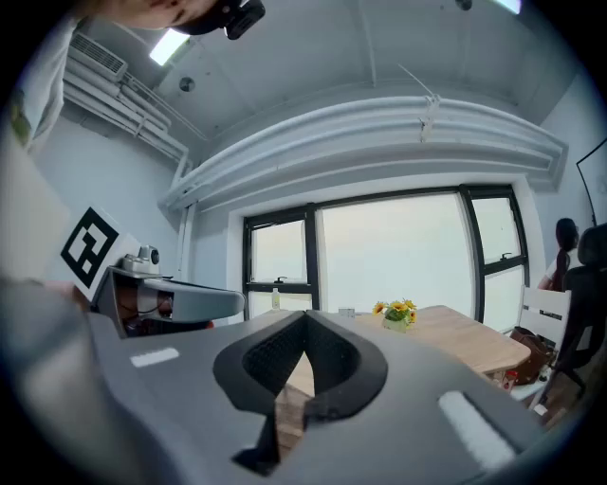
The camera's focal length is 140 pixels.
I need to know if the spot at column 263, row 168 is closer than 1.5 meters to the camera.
yes
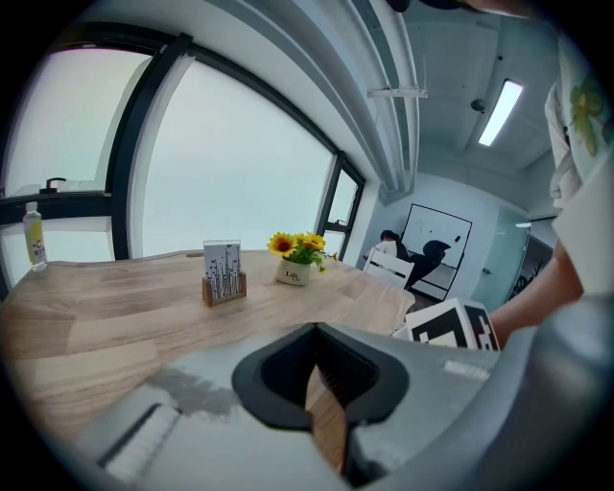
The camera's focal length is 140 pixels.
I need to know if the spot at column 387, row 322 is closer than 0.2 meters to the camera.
no
